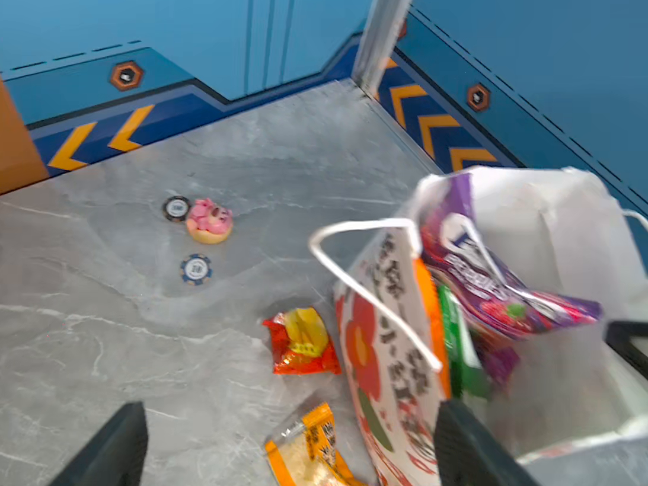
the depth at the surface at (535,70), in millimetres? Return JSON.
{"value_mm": 558}
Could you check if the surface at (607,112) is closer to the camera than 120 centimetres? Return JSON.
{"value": true}
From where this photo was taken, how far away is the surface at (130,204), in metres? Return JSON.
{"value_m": 0.531}
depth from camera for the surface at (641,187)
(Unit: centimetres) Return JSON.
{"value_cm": 52.3}
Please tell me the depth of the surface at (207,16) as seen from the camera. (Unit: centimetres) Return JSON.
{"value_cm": 50.6}
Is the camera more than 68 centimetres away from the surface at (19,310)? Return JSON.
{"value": false}
